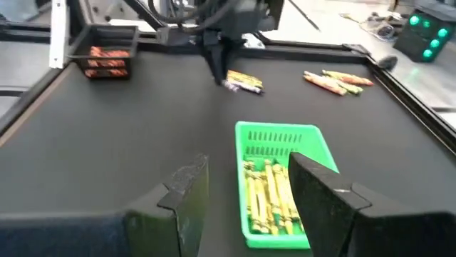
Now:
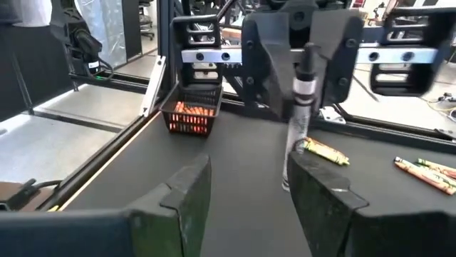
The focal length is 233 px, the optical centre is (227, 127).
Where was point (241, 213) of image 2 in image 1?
[164, 138]
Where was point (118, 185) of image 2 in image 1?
[39, 137]
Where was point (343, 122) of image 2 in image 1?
[262, 47]
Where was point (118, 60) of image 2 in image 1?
[26, 11]
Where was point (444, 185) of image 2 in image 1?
[338, 89]
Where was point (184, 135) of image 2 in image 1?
[105, 80]
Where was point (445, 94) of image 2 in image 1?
[373, 14]
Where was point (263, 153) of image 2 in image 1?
[186, 86]
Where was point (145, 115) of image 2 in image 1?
[59, 66]
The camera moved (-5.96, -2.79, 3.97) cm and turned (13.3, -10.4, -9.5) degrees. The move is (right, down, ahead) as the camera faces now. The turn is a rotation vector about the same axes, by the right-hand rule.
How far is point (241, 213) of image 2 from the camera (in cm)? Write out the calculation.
Match in image 1: (164, 138)
Lens distortion: small
Without the rotation = (164, 138) rotated by (-13.3, 10.4, 9.5) degrees = (201, 185)
Shift in x = 201 - 241 = -40 px
Pixels from centre = 201 - 227 = -26 px
Depth = (focal length * move right - pixels from centre * move ahead) / shift = (233 * (-5.96) - (-26) * 3.97) / (-40) = (-1388.68 - (-103.22)) / (-40) = -1285.46 / (-40) = 32.1 cm
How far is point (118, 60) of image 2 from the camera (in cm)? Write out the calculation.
Match in image 1: (26, 11)
Lens distortion: small
Without the rotation = (26, 11) rotated by (-13.3, 10.4, 9.5) degrees = (116, 59)
Shift in x = 116 - 118 = -2 px, too small to triangulate
Depth by eye ≈ 303.7 cm
